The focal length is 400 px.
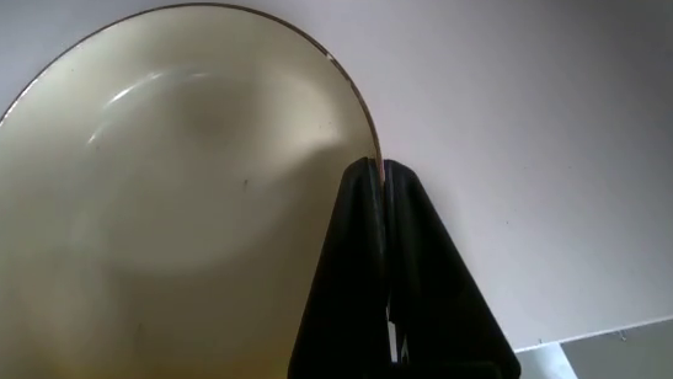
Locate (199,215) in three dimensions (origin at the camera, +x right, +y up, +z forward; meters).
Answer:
(-0.058, -0.011, 0.174)

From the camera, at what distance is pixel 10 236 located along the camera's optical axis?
6.33 inches

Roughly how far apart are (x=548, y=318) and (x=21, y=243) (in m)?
0.209

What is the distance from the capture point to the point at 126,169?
0.178m

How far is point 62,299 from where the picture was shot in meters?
0.163

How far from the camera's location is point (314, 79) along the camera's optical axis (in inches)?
6.31

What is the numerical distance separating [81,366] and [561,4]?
24.9 centimetres

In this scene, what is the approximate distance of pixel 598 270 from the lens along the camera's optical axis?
0.511ft

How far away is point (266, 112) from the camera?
17.1 cm

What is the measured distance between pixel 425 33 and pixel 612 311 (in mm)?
140

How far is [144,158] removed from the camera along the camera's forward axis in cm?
17.9

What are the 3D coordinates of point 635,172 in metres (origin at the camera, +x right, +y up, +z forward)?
(0.123, 0.007, 0.160)

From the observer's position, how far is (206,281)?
0.170m

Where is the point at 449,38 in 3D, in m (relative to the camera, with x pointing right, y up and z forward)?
(0.052, 0.070, 0.183)

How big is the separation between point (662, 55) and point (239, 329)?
0.212 m

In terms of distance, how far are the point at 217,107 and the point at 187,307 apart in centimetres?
8.5

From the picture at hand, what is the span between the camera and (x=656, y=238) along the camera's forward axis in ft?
0.508

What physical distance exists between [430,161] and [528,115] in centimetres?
4.7
